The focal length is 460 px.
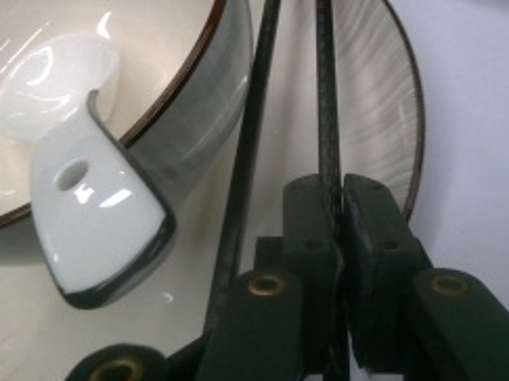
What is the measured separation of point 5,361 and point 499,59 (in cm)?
18.7

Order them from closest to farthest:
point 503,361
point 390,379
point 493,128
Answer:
point 503,361, point 390,379, point 493,128

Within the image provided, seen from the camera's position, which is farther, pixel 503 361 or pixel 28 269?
pixel 28 269

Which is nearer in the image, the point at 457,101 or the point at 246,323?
the point at 246,323

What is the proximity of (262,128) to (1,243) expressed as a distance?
0.089 metres

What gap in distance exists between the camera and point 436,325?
61 mm

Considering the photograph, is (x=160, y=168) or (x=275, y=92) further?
(x=275, y=92)

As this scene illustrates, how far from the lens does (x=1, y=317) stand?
0.150m

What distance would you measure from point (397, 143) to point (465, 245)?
0.132 feet

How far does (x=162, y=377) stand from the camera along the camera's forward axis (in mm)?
58

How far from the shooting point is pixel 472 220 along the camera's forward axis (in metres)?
0.135

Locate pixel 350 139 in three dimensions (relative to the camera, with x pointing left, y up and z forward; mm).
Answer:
(-31, 16, 142)

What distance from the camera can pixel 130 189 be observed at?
6.5 cm

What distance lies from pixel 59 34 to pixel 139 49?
0.026 metres

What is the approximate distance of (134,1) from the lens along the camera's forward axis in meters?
0.149

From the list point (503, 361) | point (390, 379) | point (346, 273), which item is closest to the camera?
point (503, 361)

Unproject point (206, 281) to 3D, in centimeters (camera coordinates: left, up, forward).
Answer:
(1.4, -2.8, 14.2)

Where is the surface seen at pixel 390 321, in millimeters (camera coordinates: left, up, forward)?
(-24, -23, 77)

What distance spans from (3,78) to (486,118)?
0.158 m

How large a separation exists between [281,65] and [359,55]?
30mm

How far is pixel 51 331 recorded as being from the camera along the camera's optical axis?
147mm

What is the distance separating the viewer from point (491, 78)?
15.0 centimetres

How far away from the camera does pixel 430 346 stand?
2.48 inches
